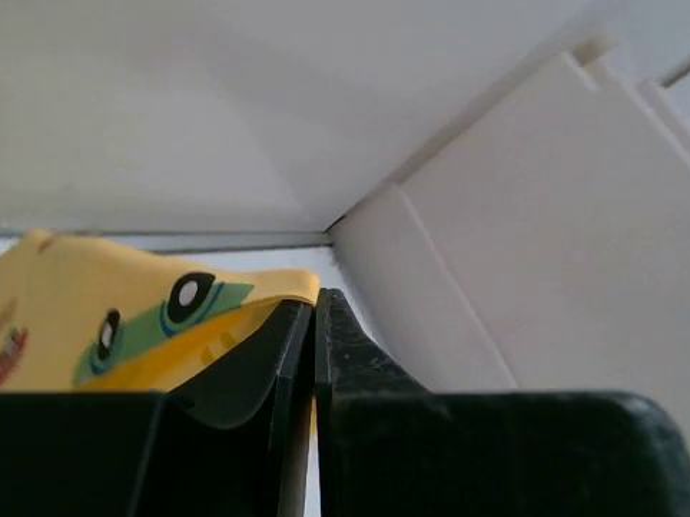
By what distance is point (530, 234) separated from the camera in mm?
846

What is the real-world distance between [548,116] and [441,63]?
0.229 metres

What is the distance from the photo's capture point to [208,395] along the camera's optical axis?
0.077 metres

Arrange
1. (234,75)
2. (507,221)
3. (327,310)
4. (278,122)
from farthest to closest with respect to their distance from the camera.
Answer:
(507,221), (278,122), (234,75), (327,310)

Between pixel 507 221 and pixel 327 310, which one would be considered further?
pixel 507 221

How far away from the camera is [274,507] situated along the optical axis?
0.244 ft

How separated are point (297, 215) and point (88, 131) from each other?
43.1 cm

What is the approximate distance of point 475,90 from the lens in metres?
0.808

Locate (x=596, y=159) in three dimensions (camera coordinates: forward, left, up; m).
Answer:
(0.788, -0.355, 0.140)

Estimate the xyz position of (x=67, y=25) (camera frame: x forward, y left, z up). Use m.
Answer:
(0.370, 0.189, 0.159)

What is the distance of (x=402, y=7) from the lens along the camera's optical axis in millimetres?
543

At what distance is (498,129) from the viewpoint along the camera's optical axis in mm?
863

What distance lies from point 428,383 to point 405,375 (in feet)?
2.893

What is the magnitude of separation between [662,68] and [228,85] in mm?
1019

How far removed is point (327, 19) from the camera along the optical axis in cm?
50.0

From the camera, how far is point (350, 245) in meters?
1.017

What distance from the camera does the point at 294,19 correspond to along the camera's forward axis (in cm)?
47.8

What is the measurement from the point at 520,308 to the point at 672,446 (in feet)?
2.840

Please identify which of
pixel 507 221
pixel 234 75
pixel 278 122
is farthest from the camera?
pixel 507 221

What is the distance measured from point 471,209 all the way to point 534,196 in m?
0.100

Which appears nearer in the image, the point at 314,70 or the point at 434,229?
the point at 314,70

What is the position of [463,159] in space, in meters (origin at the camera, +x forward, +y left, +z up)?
(0.897, -0.190, 0.159)
